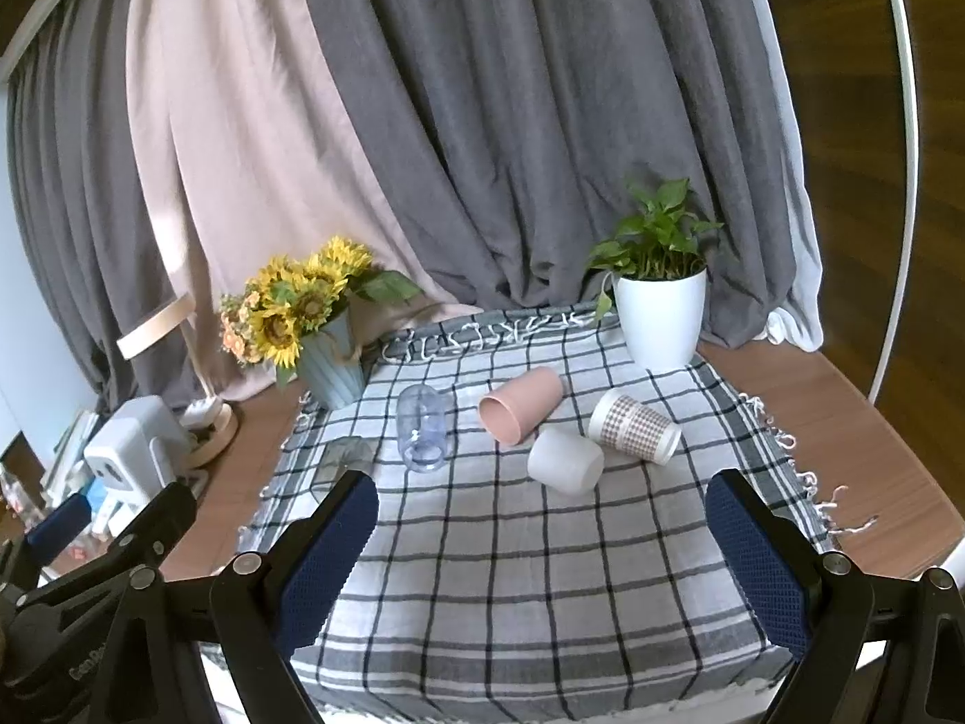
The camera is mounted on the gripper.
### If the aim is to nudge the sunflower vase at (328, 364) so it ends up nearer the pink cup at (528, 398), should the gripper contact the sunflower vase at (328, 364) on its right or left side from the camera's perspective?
Left.

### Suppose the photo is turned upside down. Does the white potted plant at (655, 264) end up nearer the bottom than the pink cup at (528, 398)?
Yes.

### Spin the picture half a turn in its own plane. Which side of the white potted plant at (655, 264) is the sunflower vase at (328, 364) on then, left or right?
Right.

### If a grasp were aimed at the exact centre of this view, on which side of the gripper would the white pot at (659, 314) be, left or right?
Right.

